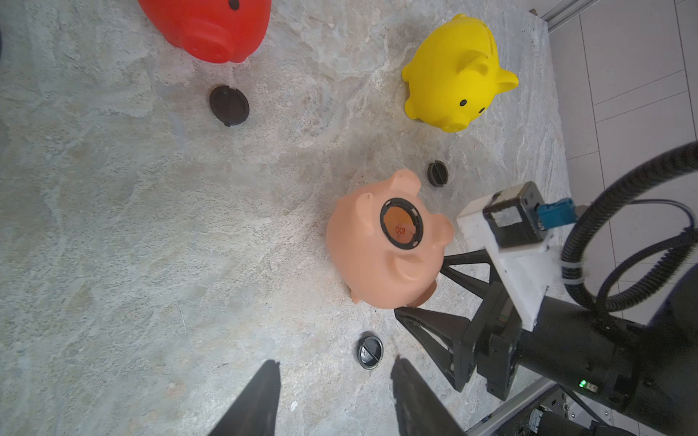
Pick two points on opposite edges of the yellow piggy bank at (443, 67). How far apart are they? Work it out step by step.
Real size ≈ 10.9 cm
Opposite edges: (423, 42), (481, 112)
Size in pixels = √((481 - 423)² + (112 - 42)²) = 91 px
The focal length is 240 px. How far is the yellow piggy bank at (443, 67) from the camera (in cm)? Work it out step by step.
Depth = focal length · real size / size in pixels = 240 · 10.9 / 91 = 28.7 cm
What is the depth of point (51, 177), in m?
0.177
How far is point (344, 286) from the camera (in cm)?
27.7
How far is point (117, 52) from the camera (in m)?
0.200
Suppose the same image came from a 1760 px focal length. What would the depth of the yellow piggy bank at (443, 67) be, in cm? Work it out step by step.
Depth = focal length · real size / size in pixels = 1760 · 10.9 / 91 = 210.8 cm
